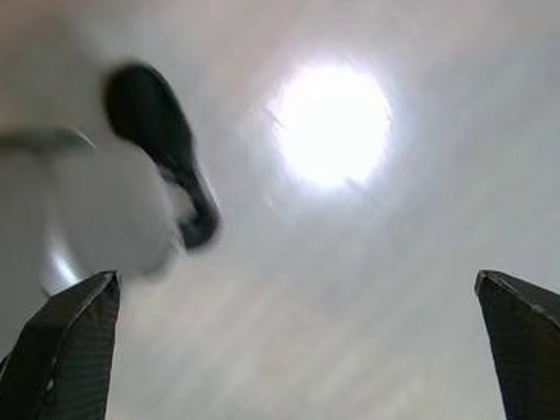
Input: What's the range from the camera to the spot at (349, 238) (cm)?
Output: 64.2
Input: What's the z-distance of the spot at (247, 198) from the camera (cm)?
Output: 63.2
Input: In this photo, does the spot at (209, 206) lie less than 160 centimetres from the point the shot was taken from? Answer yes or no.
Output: Yes.
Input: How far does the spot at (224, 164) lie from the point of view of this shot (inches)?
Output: 24.6
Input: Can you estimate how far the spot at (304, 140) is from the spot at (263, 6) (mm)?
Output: 132
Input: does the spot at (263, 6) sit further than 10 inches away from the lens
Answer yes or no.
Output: Yes.
